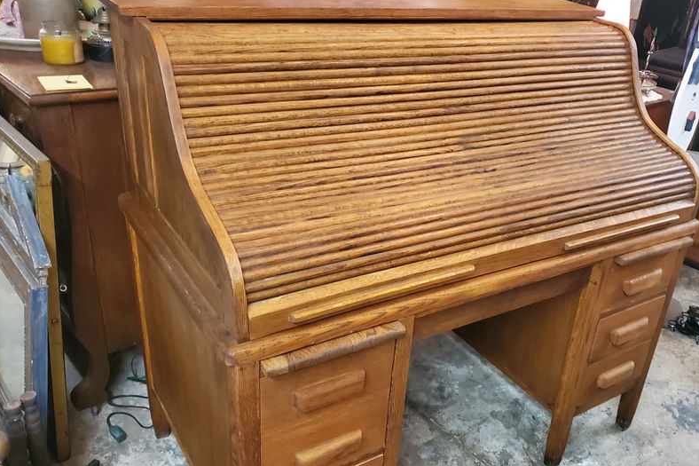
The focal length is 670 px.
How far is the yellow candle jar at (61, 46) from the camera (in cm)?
186.8
